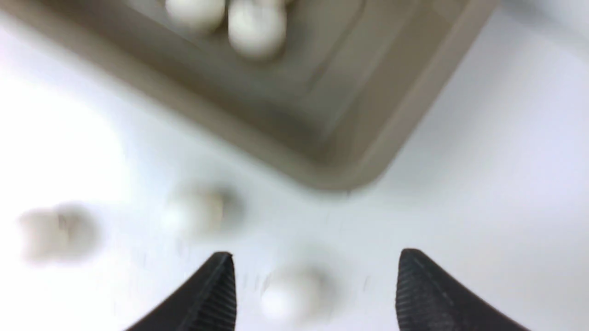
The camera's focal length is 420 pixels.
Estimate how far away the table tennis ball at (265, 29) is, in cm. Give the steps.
Real span ≈ 3.9 cm
Opposite edges: (228, 29), (286, 29)
Apparent span = 286 − 228 = 58 px
Distance = focal length × real span / apparent span = 420 × 3.9 / 58 = 28.2 cm
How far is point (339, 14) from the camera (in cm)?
31.2
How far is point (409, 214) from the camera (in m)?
0.31
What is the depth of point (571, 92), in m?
0.32
